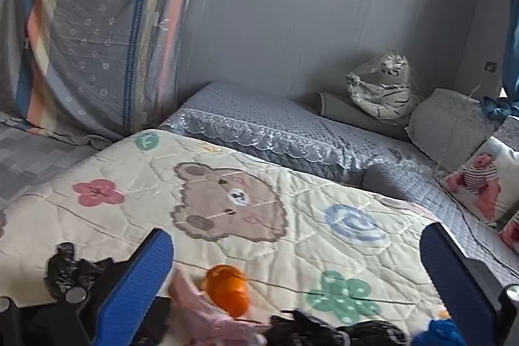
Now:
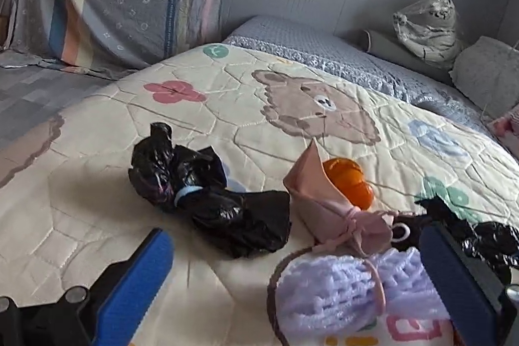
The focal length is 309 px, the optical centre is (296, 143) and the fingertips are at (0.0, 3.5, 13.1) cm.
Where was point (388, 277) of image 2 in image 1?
out of view
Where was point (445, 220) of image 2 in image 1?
[309, 329]
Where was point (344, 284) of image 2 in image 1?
out of view
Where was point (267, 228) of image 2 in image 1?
[145, 330]
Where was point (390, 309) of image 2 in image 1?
out of view
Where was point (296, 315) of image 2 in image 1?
out of view
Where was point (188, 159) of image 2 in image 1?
[86, 272]
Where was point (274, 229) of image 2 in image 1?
[152, 332]
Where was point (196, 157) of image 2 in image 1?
[92, 271]
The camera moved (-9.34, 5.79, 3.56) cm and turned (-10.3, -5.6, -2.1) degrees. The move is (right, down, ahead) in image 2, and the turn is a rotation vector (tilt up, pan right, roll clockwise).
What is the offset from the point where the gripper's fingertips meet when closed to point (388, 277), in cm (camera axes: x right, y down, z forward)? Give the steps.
Same point in image 1: out of view, so can't triangulate
Depth ≈ 16.3 cm
Right of the camera ≈ 5.4 cm
Down from the camera ≈ 7.9 cm
From the fingertips = (right, down, depth) - fingertips = (5.4, 7.9, 16.3) - (0.0, 3.5, 13.1) = (5.4, 4.4, 3.2) cm
Between the fingers? no
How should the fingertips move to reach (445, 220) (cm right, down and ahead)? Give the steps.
Same point in image 1: (309, 329)
Lens distortion: too large to triangulate
Depth ≈ 23.0 cm
Right of the camera ≈ 12.4 cm
Down from the camera ≈ 6.4 cm
From the fingertips = (right, down, depth) - fingertips = (12.4, 6.4, 23.0) - (0.0, 3.5, 13.1) = (12.4, 2.9, 9.9) cm
Between the fingers? no
